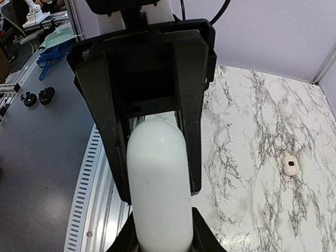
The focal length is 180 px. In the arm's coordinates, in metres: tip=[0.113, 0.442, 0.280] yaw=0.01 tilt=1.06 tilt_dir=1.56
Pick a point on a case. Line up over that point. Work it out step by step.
Case: at (158, 179)
Spot straight below the gripper: (165, 216)
Offset right in the picture ≈ -0.005 m
Offset up in the picture ≈ 0.009 m
Picture right, in the arm's axes = (cos(yaw), sin(yaw)) = (cos(0.01), sin(0.01)) = (1.000, 0.010)
Picture up, in the arm's axes = (-sin(yaw), cos(yaw)) = (-0.010, 1.000)
Move = offset right × picture right + offset up × picture up = -0.005 × (1.000, 0.010) + 0.009 × (-0.010, 1.000) = (-0.005, 0.009) m
New position = tip + move = (0.113, 0.442) + (-0.005, 0.009) = (0.108, 0.451) m
Distance to move = √((-0.005)² + 0.009²) = 0.010 m
Lined up before the move (within 0.02 m)? 0.010 < 0.02, so yes
